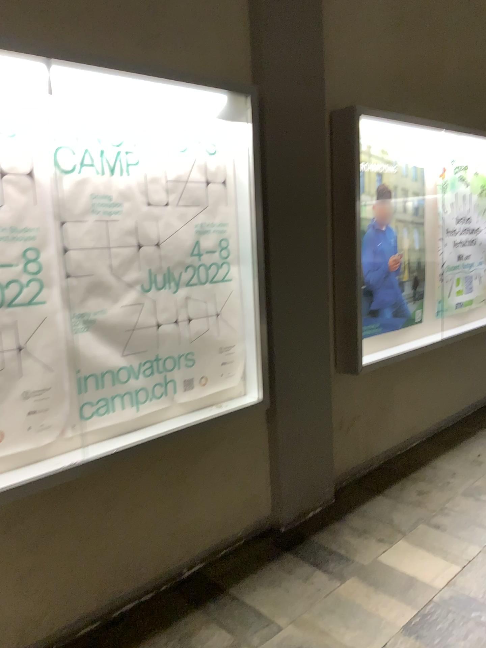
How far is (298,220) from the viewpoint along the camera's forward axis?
2.75m

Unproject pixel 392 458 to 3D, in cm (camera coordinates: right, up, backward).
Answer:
(102, -96, -365)

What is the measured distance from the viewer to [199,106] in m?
2.23

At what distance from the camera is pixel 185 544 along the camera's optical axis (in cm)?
254

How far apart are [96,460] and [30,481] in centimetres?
26

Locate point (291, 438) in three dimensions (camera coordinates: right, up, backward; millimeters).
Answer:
(261, -642, -2863)

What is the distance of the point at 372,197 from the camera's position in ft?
10.7

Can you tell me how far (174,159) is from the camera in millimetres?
2283

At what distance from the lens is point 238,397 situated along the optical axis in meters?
2.65

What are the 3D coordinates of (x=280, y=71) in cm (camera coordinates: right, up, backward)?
(19, 118, -259)

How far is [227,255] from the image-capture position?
2.53 meters

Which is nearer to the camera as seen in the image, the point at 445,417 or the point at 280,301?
the point at 280,301

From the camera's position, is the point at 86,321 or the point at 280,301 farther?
the point at 280,301

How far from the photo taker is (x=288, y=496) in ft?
9.55

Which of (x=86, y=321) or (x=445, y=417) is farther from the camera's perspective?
(x=445, y=417)

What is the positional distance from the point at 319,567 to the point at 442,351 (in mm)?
2159

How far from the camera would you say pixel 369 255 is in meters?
3.25

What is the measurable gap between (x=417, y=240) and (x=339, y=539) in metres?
1.99

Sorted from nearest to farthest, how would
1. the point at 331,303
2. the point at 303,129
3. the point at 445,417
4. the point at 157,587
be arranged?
the point at 157,587
the point at 303,129
the point at 331,303
the point at 445,417

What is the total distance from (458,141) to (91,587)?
3.47 metres

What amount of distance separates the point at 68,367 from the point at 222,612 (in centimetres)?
122

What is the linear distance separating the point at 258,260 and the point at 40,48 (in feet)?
4.16

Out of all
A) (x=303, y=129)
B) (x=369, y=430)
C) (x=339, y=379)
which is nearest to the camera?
(x=303, y=129)
